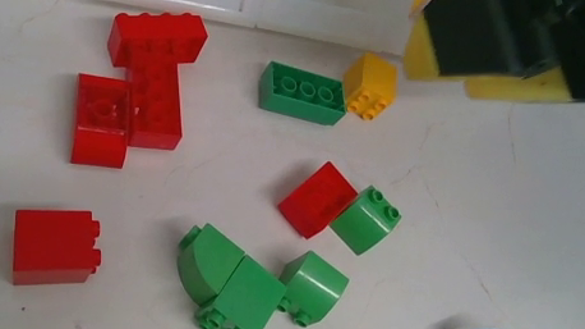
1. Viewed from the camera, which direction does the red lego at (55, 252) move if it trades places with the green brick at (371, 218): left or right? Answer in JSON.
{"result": "right"}
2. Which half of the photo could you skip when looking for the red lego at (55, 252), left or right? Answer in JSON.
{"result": "right"}
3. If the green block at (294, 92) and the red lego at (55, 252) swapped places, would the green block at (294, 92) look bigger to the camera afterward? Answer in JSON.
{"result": "yes"}
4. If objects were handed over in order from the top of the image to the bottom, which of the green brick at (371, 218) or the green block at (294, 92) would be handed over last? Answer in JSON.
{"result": "the green brick"}
